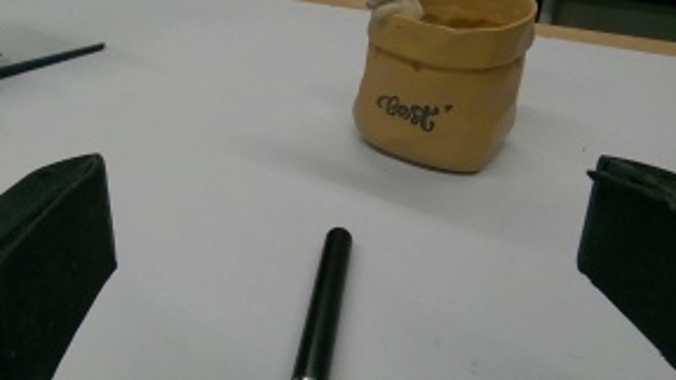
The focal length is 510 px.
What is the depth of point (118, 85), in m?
0.369
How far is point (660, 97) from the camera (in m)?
0.321
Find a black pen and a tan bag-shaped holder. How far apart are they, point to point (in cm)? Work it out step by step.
Black pen: pixel (313, 367), depth ≈ 15.8 cm
Tan bag-shaped holder: pixel (433, 111), depth ≈ 23.9 cm
Difference in the image plane ≈ 10.4 cm
Depth difference = 23.9 - 15.8 = 8.1 cm
Straight-line distance = √(difference in the image plane² + depth difference²) = √(10.4² + 8.1²) = 13.2 cm
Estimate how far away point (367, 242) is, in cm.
21.9
